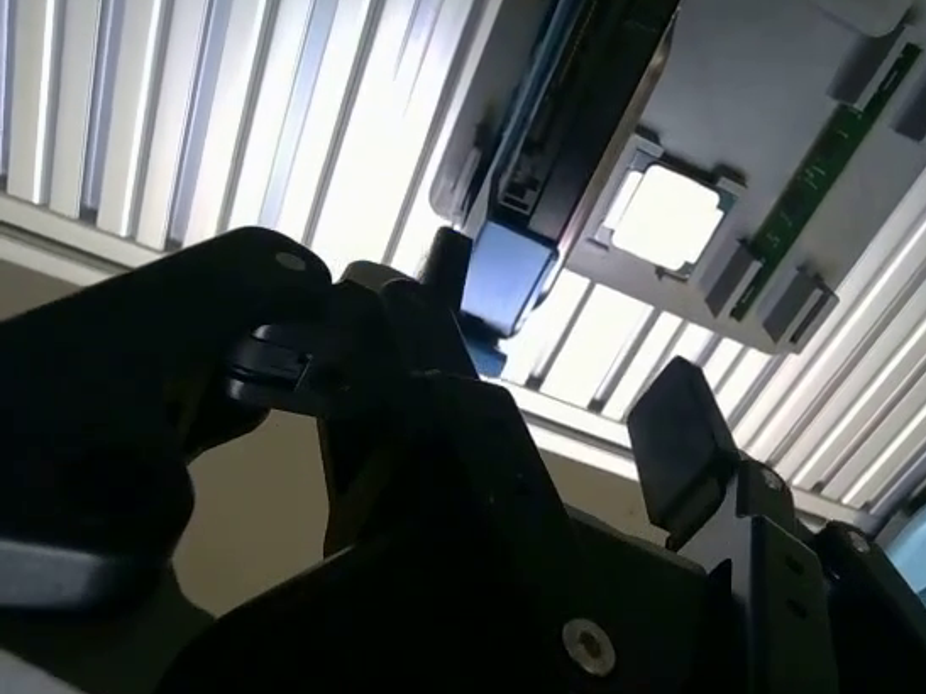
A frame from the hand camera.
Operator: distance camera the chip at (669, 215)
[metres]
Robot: 0.301 metres
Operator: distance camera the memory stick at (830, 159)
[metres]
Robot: 0.286 metres
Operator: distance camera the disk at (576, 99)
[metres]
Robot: 0.154 metres
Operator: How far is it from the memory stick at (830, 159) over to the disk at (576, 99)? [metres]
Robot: 0.178 metres
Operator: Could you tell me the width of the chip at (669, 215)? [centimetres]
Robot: 4.8 centimetres
